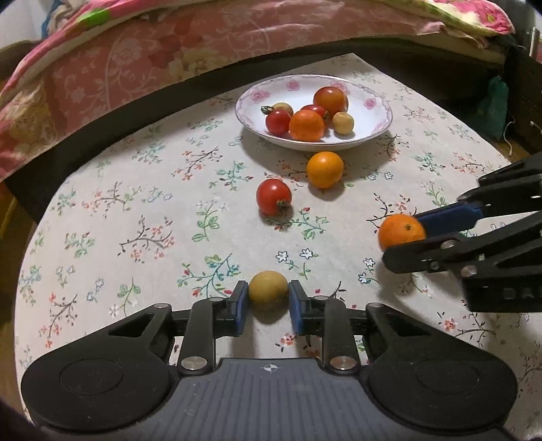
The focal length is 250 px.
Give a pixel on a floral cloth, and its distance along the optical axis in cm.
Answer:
(142,210), 22.3 cm

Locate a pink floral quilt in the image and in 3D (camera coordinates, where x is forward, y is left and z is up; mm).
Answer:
(169, 44), at (255, 136, 250)

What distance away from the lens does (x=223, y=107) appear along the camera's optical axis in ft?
1.092

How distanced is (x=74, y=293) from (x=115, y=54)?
0.981 feet

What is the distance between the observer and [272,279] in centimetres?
14.9

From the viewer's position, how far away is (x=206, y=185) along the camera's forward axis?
0.781ft

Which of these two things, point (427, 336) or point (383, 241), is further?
point (383, 241)

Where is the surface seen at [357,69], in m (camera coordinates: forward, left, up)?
(0.379, -0.162, 0.295)

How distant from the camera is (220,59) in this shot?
0.295 meters

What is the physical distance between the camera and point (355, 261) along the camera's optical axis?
0.588ft

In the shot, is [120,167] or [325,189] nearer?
[325,189]

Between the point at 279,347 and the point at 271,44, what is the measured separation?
15.28 inches

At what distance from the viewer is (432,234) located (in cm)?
14.6

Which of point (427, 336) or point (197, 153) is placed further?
point (197, 153)

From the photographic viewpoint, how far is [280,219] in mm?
207

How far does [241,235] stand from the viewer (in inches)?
7.87

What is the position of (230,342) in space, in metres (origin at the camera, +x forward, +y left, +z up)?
(0.149, 0.025, -0.072)

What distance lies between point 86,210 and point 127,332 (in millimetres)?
227

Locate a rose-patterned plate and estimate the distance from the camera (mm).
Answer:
(373, 105), 273 mm

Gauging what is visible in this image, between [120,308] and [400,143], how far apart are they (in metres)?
0.329
